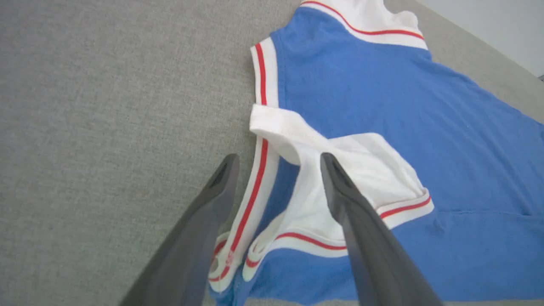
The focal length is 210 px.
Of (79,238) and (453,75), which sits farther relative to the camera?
(453,75)

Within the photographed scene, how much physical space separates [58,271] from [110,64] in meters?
0.134

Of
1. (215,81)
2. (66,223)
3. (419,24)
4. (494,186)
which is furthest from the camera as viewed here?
(419,24)

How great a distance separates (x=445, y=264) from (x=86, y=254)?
0.973ft

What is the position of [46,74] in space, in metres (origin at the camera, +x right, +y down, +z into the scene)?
(-0.149, -0.048, 0.131)

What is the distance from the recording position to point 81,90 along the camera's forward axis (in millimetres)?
134

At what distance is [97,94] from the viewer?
136 mm

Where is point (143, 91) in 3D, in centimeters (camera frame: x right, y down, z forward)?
(-8.9, -3.8, 14.5)

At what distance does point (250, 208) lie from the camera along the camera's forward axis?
14.3 cm

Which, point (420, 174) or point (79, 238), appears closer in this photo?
point (79, 238)

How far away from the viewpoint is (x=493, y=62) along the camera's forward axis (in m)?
0.345

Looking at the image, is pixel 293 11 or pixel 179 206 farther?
pixel 293 11

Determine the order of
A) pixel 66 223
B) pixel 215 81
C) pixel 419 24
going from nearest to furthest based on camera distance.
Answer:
pixel 66 223 → pixel 215 81 → pixel 419 24

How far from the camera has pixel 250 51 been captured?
17.9cm

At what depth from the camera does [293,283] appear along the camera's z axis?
0.473ft

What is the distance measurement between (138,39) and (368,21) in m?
0.230

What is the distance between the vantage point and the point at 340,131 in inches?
7.25

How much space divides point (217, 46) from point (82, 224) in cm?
15.3

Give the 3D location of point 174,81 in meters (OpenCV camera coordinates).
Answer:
(-0.071, -0.047, 0.152)

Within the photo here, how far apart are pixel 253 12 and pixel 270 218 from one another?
18.4 centimetres

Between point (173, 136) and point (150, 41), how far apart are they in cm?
7.9

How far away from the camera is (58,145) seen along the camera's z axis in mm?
123

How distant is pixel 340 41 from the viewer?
8.10 inches
